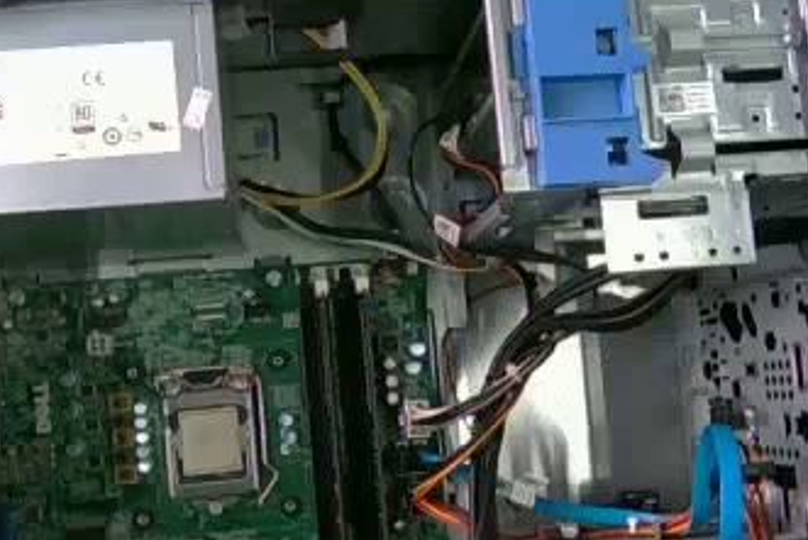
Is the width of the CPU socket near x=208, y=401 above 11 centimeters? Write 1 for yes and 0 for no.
0
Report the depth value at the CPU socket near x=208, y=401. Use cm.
49.5 centimeters
